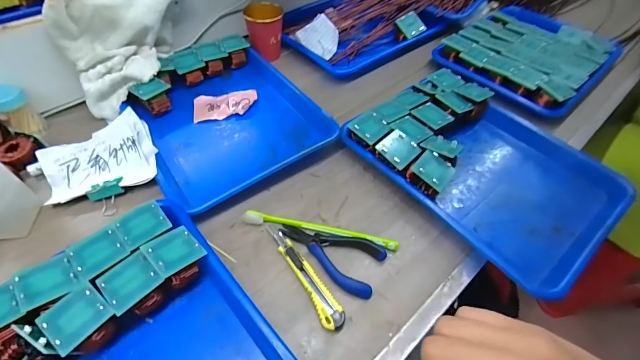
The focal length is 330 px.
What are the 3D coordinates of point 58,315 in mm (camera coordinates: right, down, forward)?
(-232, 120, 291)

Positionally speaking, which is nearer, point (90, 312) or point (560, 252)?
point (90, 312)

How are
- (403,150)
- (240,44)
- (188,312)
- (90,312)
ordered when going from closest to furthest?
(90,312), (188,312), (403,150), (240,44)

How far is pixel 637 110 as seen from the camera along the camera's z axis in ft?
3.31

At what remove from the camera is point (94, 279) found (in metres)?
0.31

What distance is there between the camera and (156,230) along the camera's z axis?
0.35 m

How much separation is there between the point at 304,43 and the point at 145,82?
0.964 feet

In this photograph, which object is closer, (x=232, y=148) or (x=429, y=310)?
(x=429, y=310)

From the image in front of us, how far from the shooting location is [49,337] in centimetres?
28.0

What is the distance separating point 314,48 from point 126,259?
19.23 inches

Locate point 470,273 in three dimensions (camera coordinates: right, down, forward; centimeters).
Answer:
(17.4, 10.8, 38.8)

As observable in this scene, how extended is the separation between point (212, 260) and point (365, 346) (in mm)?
178

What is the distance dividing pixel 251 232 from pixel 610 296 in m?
1.36

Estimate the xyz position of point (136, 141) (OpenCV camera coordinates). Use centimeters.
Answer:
(-24.2, -5.0, 43.3)

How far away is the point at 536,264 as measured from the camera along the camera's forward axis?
387 mm

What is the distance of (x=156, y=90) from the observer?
504 mm

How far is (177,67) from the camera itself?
548 mm

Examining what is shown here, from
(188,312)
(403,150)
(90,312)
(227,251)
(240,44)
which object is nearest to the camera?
(90,312)

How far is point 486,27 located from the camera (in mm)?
690

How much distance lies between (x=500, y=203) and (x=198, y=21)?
58.8 centimetres

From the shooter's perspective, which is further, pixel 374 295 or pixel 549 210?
pixel 549 210

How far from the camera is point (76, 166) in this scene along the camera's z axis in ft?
1.45

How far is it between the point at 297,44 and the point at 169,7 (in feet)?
0.78
